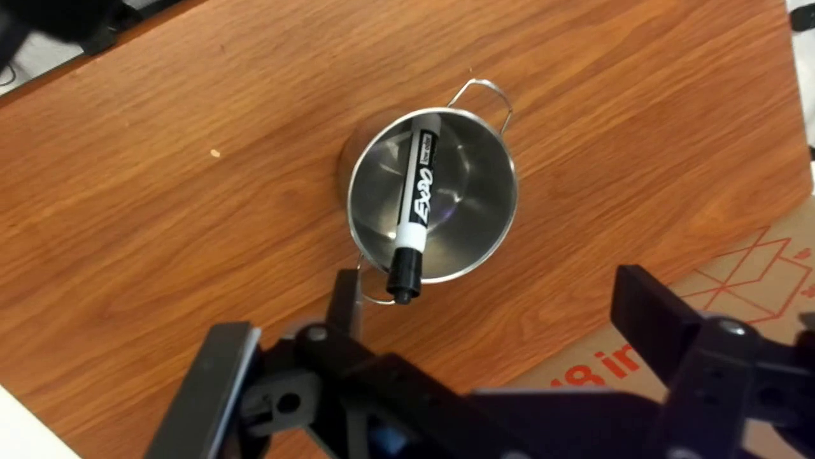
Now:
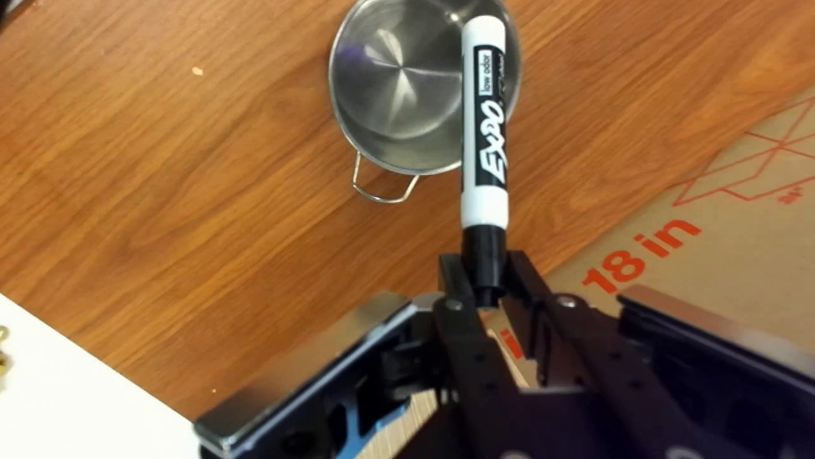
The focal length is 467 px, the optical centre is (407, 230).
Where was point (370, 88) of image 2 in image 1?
[378, 193]
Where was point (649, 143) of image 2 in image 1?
[612, 268]
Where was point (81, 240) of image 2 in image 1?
[58, 297]
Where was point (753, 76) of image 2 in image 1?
[702, 222]
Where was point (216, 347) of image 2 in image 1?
hidden
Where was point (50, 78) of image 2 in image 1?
[70, 141]
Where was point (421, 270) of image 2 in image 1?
hidden
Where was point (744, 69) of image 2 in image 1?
[695, 216]
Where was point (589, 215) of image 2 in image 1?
[555, 327]
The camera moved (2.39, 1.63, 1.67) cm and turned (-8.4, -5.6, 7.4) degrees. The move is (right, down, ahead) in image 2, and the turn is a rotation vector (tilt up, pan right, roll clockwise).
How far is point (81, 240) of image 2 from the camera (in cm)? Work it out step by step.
Match in image 1: (58, 297)
Lens distortion: small
Corrected for the turn = (58, 297) rotated by (8.4, 5.6, -7.4) degrees = (135, 264)
Parallax in x = 135 − 81 = 54 px
Pixels from centre = 135 − 407 = -272 px
Depth = (focal length × move right − pixels from centre × move ahead) / parallax = (467 × 2.39 − (-272) × 1.67) / 54 = (1116.13 − (-454.24)) / 54 = 1570.37 / 54 = 29.1 cm
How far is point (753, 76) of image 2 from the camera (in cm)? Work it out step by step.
Match in image 1: (702, 222)
Lens distortion: small
Corrected for the turn = (702, 222) rotated by (8.4, 5.6, -7.4) degrees = (769, 105)
Parallax in y = 105 − 76 = 29 px
Pixels from centre = 105 − 230 = -125 px
Depth = (focal length × move down − pixels from centre × move ahead) / parallax = (467 × 1.63 − (-125) × 1.67) / 29 = (761.21 − (-208.75)) / 29 = 969.96 / 29 = 33.4 cm
